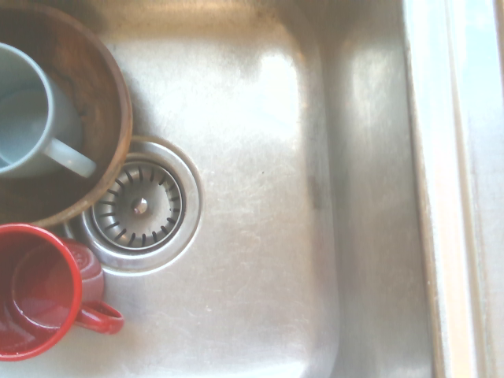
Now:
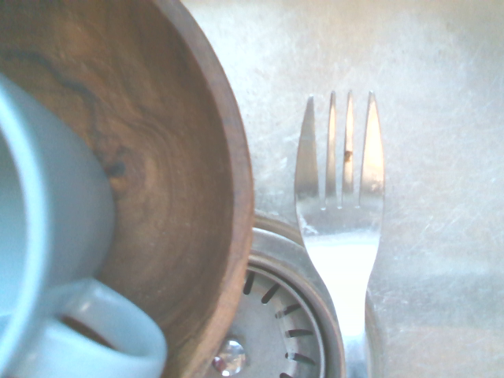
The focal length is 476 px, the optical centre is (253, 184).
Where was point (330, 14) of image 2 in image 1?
[189, 35]
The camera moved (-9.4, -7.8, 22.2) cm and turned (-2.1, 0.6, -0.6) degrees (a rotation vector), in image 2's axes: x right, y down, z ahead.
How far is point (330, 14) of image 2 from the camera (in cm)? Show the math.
Match in image 1: (189, 35)
Lens distortion: small
With the camera's turn undone = (189, 35) rotated by (2.1, -0.6, 0.6) degrees = (185, 15)
Parallax in x = 185 − 330 = -145 px
Pixels from centre = 185 − 253 = -68 px
Depth = (focal length × move right − pixels from centre × move ahead) ÷ parallax = (476 × (-9.4) − (-68) × 22.2) ÷ (-145) = (-4474.4 − (-1509.6)) ÷ (-145) = -2964.8 ÷ (-145) = 20.4 cm
